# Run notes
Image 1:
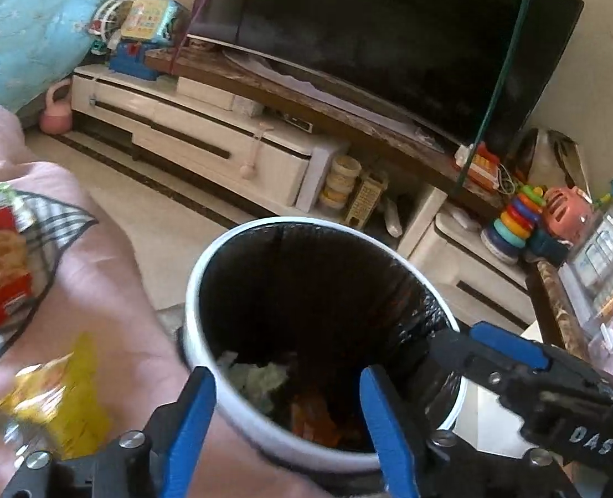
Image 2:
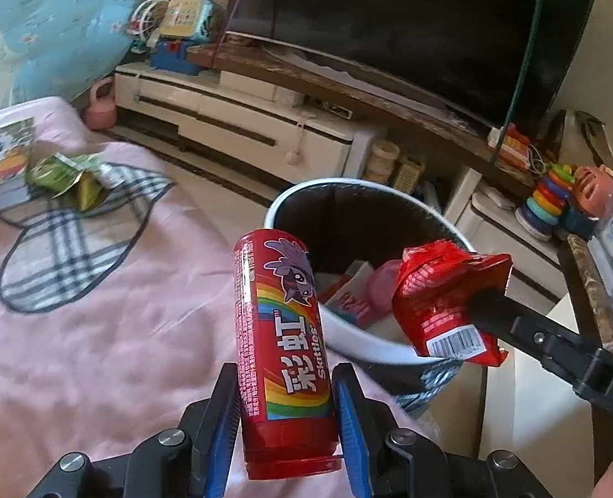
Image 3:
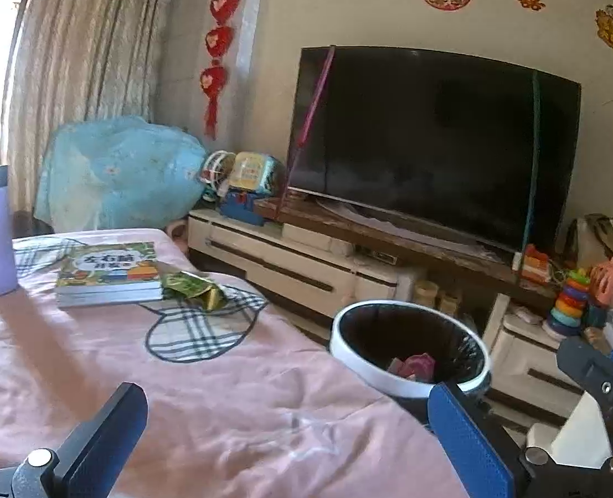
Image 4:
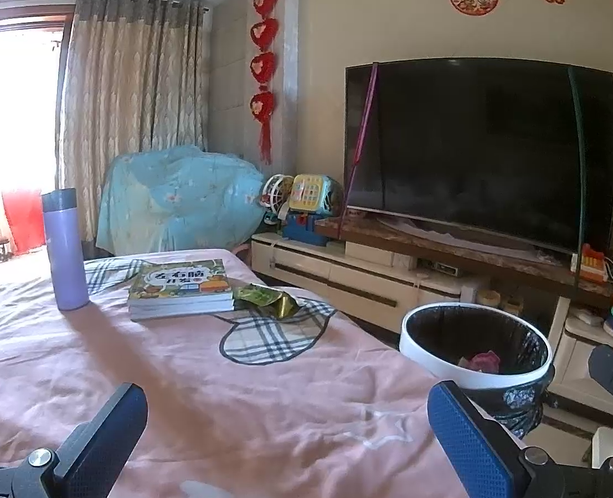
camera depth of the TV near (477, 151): 115.7 cm
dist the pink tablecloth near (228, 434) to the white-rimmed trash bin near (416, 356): 20.4 cm
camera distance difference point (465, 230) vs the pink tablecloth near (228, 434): 103.4 cm
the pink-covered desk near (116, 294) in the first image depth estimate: 19.5 cm
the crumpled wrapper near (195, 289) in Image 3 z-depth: 43.0 cm
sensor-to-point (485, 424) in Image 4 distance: 7.4 cm
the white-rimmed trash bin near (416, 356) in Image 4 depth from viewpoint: 33.0 cm
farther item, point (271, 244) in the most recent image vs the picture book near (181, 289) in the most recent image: point (271, 244) in the most recent image
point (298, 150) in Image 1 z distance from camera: 89.4 cm
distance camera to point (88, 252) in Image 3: 48.1 cm
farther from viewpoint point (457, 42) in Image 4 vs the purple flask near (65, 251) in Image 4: point (457, 42) in Image 4
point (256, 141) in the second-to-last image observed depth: 181.8 cm
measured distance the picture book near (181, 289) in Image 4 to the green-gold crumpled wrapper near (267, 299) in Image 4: 13.1 cm
